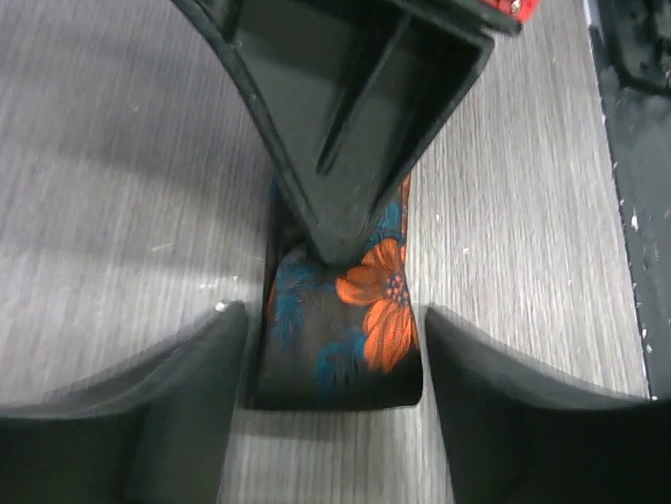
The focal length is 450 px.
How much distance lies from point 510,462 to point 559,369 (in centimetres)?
13.2

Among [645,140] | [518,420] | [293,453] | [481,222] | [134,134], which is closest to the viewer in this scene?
[518,420]

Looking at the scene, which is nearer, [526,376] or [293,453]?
[526,376]

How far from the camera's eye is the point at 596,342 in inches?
7.74

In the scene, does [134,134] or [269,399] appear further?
[134,134]

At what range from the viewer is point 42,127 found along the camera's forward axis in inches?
6.14

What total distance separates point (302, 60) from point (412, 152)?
0.038m

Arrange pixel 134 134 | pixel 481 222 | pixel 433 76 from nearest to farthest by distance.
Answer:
pixel 433 76 → pixel 134 134 → pixel 481 222

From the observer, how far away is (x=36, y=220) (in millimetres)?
145

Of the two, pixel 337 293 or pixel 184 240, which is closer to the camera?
pixel 337 293

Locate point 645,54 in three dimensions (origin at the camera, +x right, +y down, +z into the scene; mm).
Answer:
(189, -121, 269)

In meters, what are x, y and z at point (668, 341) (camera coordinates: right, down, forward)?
(0.160, 0.043, 0.210)

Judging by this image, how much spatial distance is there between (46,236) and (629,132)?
0.289 meters

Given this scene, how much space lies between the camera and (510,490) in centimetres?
7.3

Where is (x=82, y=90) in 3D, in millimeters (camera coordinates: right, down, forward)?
(-92, -59, 164)

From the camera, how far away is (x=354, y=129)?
0.121 meters

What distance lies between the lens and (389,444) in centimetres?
15.5

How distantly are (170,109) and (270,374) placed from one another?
10.9 cm

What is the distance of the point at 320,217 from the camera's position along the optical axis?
5.18 inches

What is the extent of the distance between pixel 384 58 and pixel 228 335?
81mm

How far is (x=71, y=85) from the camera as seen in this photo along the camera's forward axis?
164mm

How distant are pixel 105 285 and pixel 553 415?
0.135 m

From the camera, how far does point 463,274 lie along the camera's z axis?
187mm
